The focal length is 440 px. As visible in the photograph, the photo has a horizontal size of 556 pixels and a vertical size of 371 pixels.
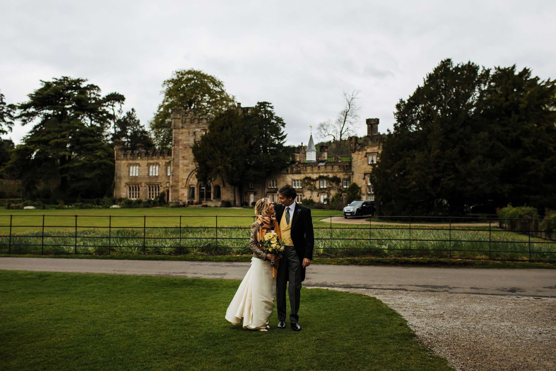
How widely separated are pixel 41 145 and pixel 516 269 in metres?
54.2

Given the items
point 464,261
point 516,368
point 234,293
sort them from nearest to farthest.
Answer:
point 516,368, point 234,293, point 464,261

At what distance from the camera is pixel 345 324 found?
664 centimetres

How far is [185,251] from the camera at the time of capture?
15.5 metres

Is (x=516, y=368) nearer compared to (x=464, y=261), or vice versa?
(x=516, y=368)

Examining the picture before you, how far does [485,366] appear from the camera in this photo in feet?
16.6

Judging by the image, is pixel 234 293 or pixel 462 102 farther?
pixel 462 102

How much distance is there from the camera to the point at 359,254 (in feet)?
47.5

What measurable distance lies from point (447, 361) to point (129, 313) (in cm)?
489

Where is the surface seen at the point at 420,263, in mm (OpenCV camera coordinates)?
(4374, 2381, 13453)

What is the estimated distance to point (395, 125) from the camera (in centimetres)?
3344

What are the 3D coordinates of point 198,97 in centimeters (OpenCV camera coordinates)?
(-1109, -1228, 6144)

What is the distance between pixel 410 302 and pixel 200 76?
5524cm

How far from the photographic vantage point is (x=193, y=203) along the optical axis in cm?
5619

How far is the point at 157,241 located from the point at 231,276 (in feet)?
19.1

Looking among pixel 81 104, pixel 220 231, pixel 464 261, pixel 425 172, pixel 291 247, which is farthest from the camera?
pixel 81 104

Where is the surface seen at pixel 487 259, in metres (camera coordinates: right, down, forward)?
(6.60, 2.33, 13.81)

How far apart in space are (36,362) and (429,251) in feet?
40.3

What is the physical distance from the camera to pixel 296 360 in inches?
202

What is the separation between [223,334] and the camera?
6.10 metres

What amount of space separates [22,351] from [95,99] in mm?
58108

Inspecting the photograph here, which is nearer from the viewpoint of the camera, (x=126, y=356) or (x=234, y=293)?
(x=126, y=356)

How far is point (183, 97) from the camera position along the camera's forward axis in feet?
198
